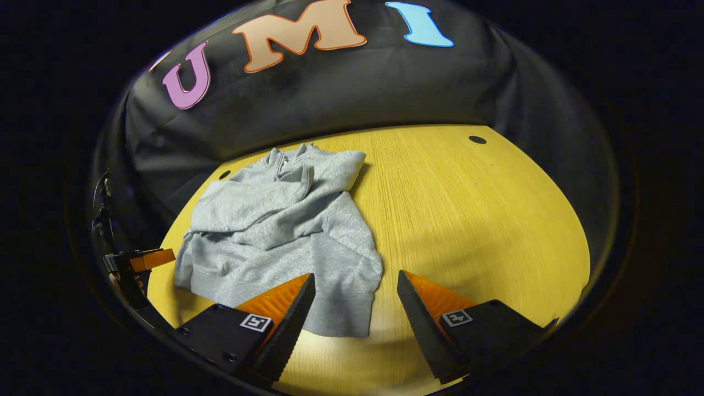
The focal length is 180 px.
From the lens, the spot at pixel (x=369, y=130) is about 52.6 cm away.
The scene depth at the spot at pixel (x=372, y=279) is 18.1 cm.
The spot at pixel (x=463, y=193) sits 26.0 cm from the camera.
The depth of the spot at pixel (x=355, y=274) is 18.7 cm.
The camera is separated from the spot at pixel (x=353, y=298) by 16.6 cm.
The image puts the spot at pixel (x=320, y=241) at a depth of 23.3 cm.
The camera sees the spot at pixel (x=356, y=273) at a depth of 18.7 cm.
